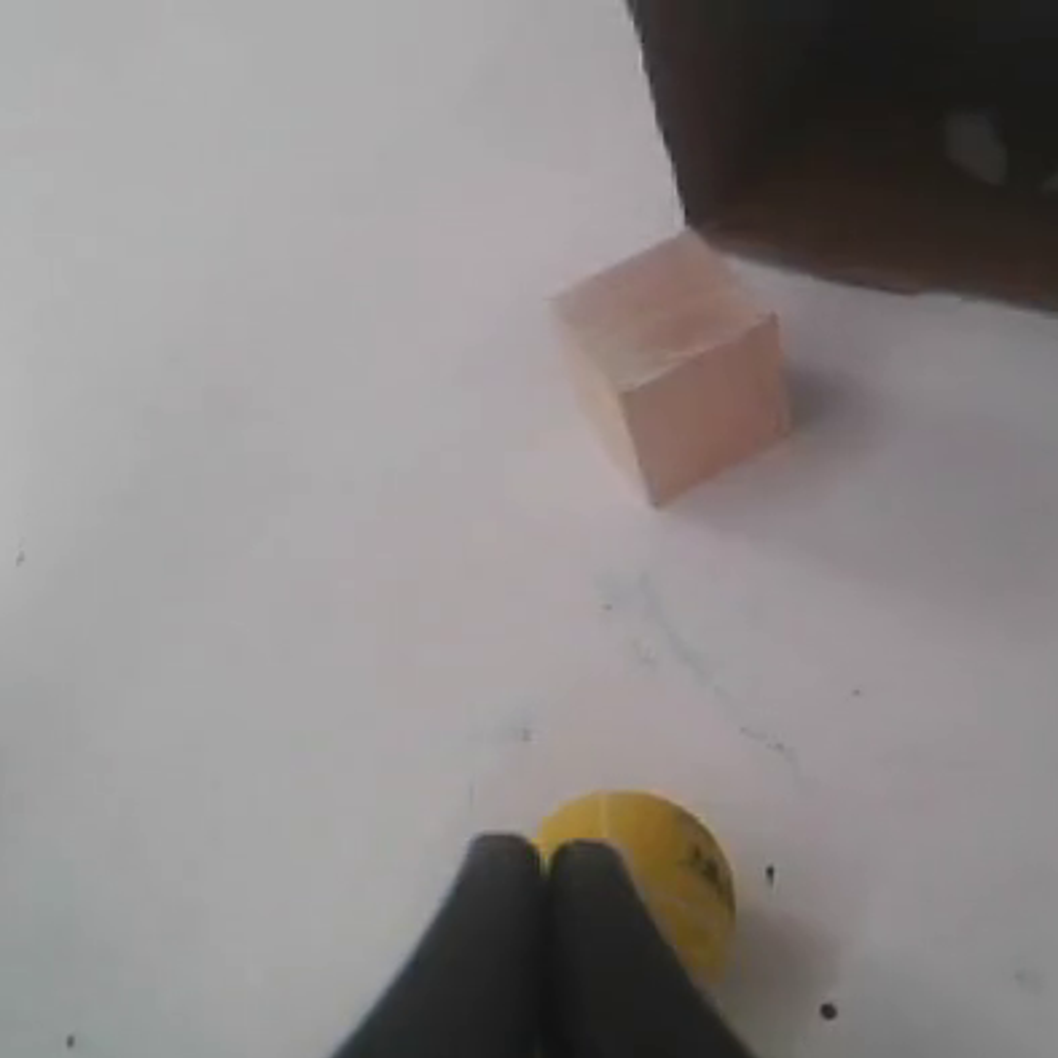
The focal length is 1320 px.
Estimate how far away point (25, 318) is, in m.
0.648
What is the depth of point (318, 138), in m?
0.677
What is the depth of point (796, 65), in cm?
56.6
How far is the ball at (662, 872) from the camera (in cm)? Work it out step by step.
Physical size ≈ 5.5 cm
Opposite edges: (567, 803), (734, 925)
Size in pixels = sqrt((734 - 567)^2 + (925 - 803)^2) = 207 px
Depth = focal length * physical size / size in pixels = 1320 * 5.5 / 207 = 35.1 cm
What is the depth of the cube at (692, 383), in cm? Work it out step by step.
Physical size ≈ 8.1 cm
Opposite edges: (626, 259), (735, 463)
Size in pixels = sqrt((735 - 626)^2 + (463 - 259)^2) = 231 px
Depth = focal length * physical size / size in pixels = 1320 * 8.1 / 231 = 46.3 cm
